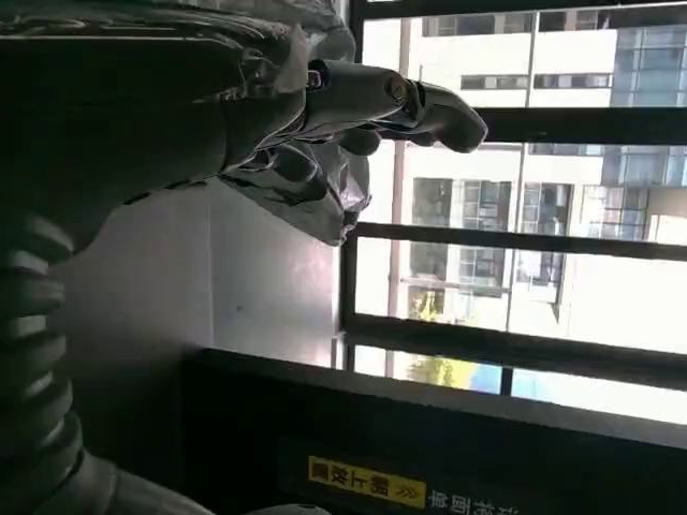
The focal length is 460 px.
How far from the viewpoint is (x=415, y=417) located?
0.311 meters

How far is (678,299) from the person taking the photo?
1.736 metres

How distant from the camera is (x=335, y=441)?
1.099 feet

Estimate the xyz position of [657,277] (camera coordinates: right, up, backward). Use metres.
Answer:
(1.274, -0.081, -1.764)

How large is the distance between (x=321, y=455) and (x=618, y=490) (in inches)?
7.82

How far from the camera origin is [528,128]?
1845 mm

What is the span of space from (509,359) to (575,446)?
187.8 centimetres

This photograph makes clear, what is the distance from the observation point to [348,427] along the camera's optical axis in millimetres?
330

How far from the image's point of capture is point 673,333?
1.754 m

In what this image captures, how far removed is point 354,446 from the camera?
0.330m

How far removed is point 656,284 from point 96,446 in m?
2.048

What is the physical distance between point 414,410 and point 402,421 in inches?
0.50

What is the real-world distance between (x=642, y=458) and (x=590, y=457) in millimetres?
29

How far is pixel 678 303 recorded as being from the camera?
68.40 inches

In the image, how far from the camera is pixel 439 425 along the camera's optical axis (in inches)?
12.03

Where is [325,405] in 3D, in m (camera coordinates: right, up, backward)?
(-0.012, -0.108, -0.336)

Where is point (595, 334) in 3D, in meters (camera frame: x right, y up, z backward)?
(1.081, -0.330, -1.888)

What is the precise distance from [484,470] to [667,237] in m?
1.890
